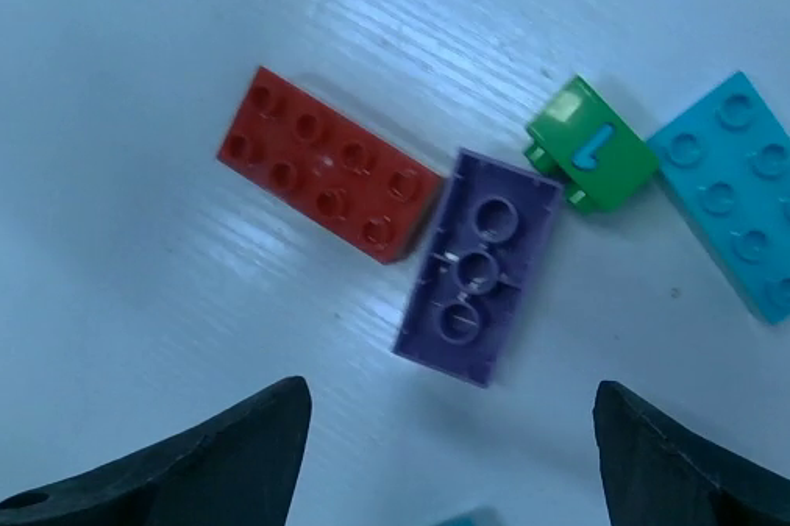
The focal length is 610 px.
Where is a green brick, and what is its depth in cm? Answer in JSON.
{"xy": [589, 145], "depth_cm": 15.5}
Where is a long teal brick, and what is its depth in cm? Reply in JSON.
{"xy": [756, 194], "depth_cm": 16.6}
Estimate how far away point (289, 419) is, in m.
0.136
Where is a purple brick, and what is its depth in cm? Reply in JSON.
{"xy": [476, 266], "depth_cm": 17.5}
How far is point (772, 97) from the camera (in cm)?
17.5
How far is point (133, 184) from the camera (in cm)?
20.7
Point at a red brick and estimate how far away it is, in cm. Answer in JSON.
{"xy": [330, 184], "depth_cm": 18.0}
